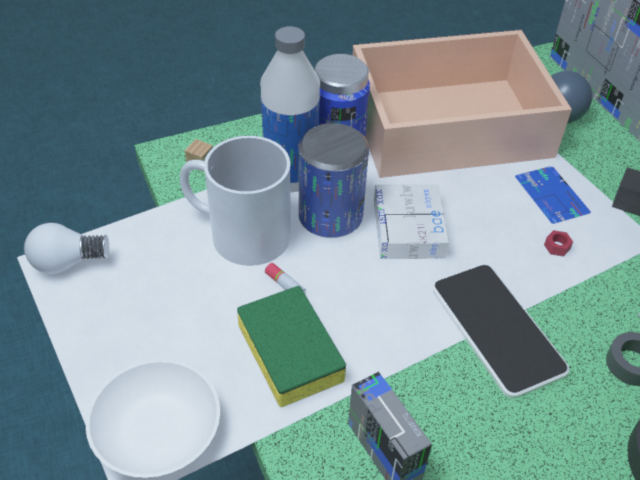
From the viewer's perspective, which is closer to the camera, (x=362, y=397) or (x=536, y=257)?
(x=362, y=397)

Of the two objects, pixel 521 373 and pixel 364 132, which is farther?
pixel 364 132

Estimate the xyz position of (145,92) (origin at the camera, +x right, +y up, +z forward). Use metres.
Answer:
(-0.503, 0.425, 2.280)

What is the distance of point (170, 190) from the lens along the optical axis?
0.930m

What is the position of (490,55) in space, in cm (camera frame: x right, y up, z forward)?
(22.6, 24.4, 104.8)

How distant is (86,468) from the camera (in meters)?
1.503

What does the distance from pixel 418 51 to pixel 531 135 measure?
188mm

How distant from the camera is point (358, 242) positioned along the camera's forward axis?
88.1 centimetres

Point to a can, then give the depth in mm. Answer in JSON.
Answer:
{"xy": [332, 179], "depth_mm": 812}

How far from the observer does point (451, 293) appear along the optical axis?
82.5 centimetres

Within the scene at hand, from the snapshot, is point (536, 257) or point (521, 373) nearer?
point (521, 373)

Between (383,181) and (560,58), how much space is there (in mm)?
355

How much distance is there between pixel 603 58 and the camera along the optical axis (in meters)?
1.025

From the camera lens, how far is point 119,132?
2159mm

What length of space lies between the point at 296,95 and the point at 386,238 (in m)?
0.179

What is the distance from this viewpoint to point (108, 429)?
0.708m

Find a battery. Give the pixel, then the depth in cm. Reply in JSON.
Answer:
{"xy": [281, 277], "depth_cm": 82.7}

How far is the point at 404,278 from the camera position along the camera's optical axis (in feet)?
2.781

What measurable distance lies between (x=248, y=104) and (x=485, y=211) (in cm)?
143.7
